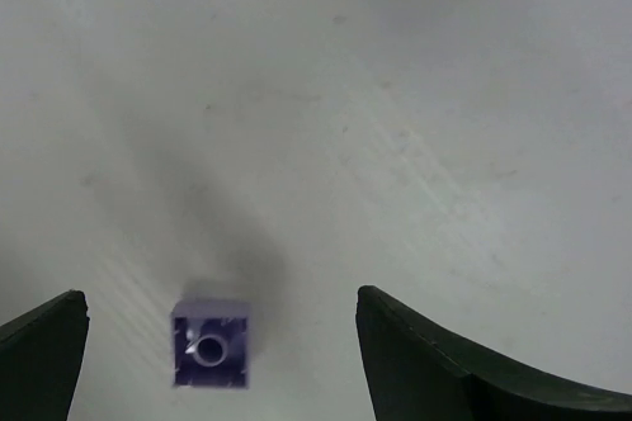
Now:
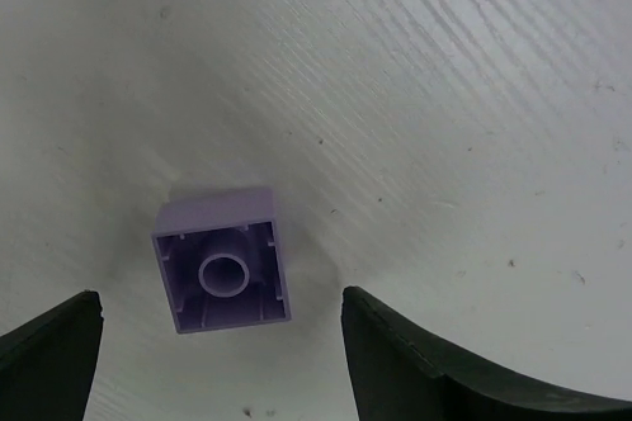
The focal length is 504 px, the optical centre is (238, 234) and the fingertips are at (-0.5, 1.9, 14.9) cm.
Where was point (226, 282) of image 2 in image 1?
[210, 356]
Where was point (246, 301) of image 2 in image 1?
[221, 371]
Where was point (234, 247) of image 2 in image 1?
[219, 332]
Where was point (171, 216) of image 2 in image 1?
[183, 306]
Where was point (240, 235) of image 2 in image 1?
[224, 326]
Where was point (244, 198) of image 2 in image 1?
[232, 304]
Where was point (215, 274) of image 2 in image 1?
[203, 350]
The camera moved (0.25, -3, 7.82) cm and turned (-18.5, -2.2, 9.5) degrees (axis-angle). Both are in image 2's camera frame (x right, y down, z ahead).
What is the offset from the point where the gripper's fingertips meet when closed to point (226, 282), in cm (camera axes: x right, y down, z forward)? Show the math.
Match in image 1: (210, 356)
Lens distortion: small
Without the rotation = (210, 356) rotated by (18.5, 2.2, -9.5) degrees = (237, 193)
Parallax in y = 193 - 282 = -89 px
Pixels from centre = 193 - 234 = -41 px
Depth = (focal length * move down - pixels from centre * move ahead) / parallax = (504 * (-3) - (-41) * 7.82) / (-89) = (-1512 - (-320.62)) / (-89) = -1191.38 / (-89) = 13.4 cm
Right of the camera = (x - centre x) * depth / focal length = (226 - 238) * 13.4 / 504 = -0.3 cm
Down from the camera = (y - centre y) * depth / focal length = (282 - 234) * 13.4 / 504 = 1.3 cm
Offset = (right, down, depth) - fingertips = (-0.3, 1.3, 13.4) - (-0.5, 1.9, 14.9) = (0.2, -0.6, -1.5) cm
Would the fingertips close on that exact spot? maybe
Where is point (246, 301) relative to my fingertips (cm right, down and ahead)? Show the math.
Match in image 1: (221, 371)
Lens distortion: small
Without the rotation = (221, 371) rotated by (18.5, 2.2, -9.5) degrees = (249, 205)
Parallax in y = 205 - 301 = -96 px
Pixels from centre = 205 - 234 = -29 px
Depth = (focal length * move down - pixels from centre * move ahead) / parallax = (504 * (-3) - (-29) * 7.82) / (-96) = (-1512 - (-226.78)) / (-96) = -1285.22 / (-96) = 13.4 cm
Right of the camera = (x - centre x) * depth / focal length = (246 - 238) * 13.4 / 504 = 0.2 cm
Down from the camera = (y - centre y) * depth / focal length = (301 - 234) * 13.4 / 504 = 1.8 cm
Offset = (right, down, depth) - fingertips = (0.2, 1.8, 13.4) - (-0.5, 1.9, 14.9) = (0.7, -0.1, -1.5) cm
Would the fingertips close on that exact spot? maybe
